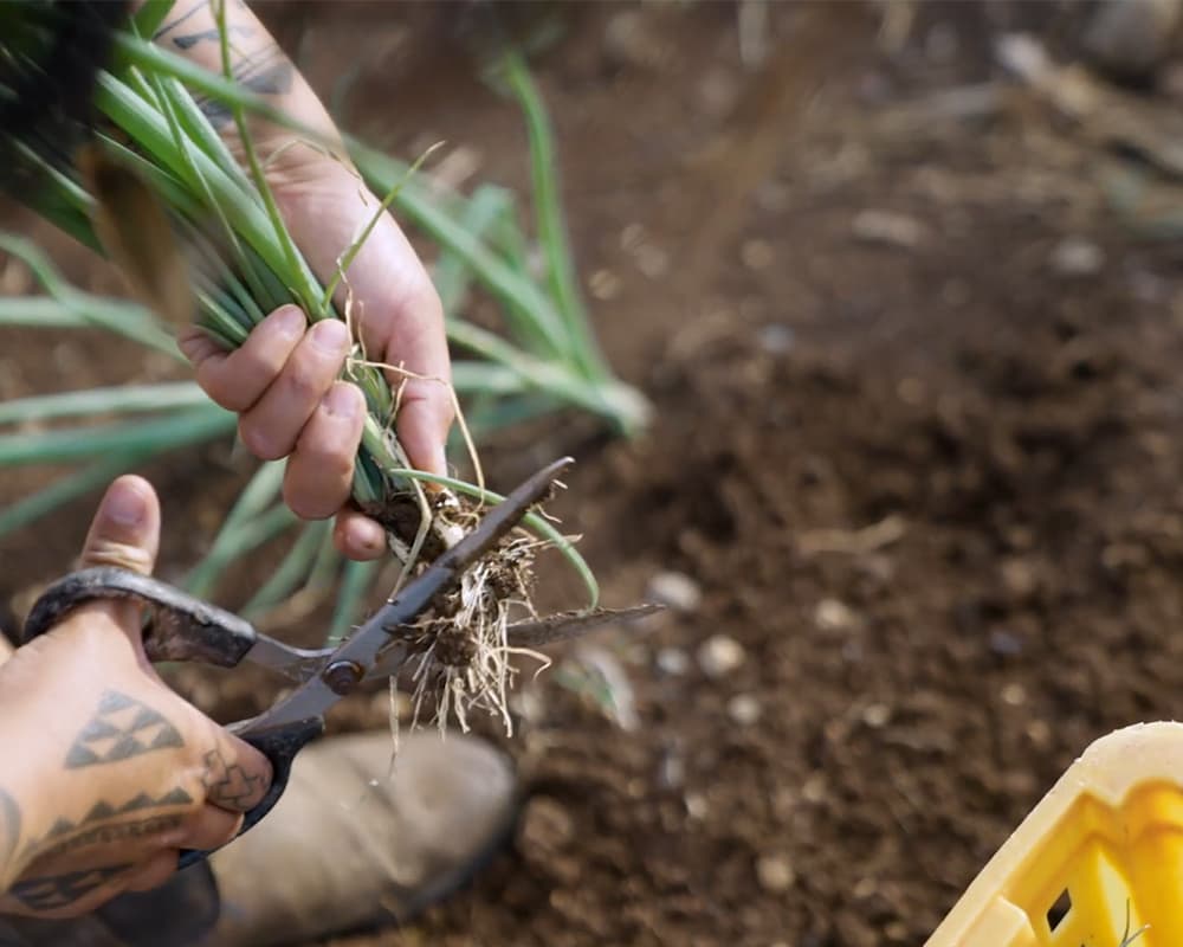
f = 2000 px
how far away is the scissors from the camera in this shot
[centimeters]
66.4 cm
